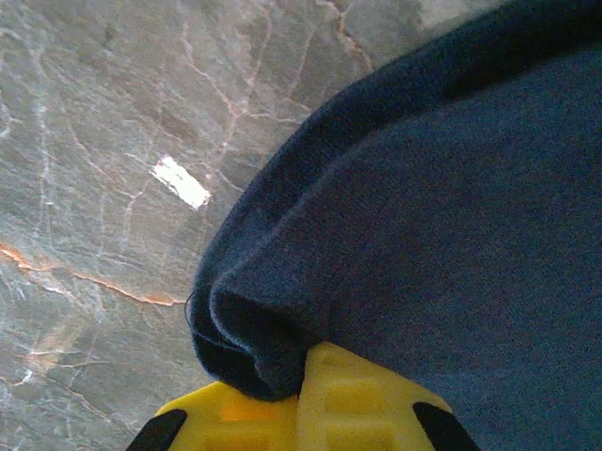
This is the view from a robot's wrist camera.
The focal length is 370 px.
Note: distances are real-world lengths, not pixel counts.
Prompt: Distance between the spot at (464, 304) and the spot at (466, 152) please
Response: ~1.3 in.

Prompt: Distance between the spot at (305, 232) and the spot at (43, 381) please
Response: ~3.5 in.

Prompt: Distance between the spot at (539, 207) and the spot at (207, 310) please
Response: ~2.9 in.

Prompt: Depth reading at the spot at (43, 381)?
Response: ~4.0 in.

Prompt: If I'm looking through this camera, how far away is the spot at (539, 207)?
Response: ~2.9 in.

